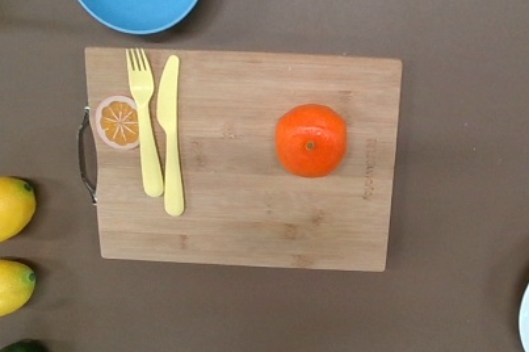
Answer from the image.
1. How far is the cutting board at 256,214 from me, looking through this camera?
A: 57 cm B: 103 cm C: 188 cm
A
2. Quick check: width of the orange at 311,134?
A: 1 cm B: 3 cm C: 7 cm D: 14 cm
C
